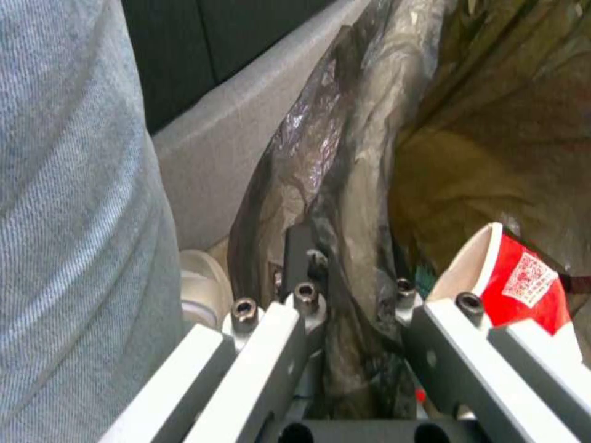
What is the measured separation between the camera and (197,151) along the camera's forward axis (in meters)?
0.406

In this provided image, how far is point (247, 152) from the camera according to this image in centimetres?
46.6

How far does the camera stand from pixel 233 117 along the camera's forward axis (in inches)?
16.56

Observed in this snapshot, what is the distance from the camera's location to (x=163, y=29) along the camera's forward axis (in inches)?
12.89

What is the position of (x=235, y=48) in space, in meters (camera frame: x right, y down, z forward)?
(-0.082, -0.180, 0.411)

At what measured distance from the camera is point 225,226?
50.9cm

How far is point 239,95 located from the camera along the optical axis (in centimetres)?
42.1

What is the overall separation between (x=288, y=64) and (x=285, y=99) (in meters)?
0.041

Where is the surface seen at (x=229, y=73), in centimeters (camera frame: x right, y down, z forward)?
(-9.1, -15.7, 42.0)

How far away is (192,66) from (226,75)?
0.054 meters

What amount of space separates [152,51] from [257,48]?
0.522ft

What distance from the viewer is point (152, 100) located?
0.353 m

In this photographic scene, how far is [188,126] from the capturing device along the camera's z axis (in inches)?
15.33
